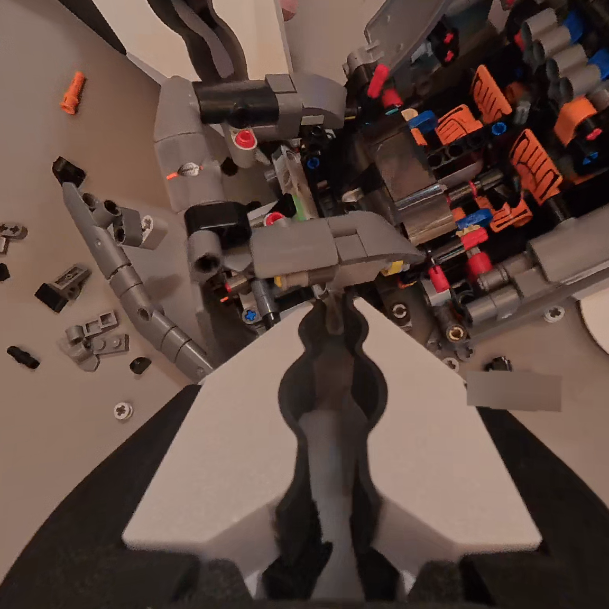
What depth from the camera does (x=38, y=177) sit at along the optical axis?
24.9 cm

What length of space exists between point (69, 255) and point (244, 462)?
19.5 cm

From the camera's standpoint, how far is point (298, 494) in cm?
6.9

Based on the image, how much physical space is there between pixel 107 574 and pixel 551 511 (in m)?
0.07

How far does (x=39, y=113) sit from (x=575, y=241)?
282 mm

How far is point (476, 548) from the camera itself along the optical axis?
5.8 centimetres

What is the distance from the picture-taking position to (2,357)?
22.0 centimetres

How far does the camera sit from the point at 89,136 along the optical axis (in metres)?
0.25

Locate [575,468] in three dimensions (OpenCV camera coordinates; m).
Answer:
(0.101, 0.062, 0.146)

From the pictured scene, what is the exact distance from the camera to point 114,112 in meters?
0.25

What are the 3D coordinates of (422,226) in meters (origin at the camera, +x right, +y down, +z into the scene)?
(0.040, -0.025, 0.141)

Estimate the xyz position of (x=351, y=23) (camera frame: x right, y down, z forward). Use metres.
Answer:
(0.026, -0.142, 0.232)

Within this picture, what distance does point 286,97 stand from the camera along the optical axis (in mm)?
146

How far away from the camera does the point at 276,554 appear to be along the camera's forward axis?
71mm

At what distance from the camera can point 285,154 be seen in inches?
6.55
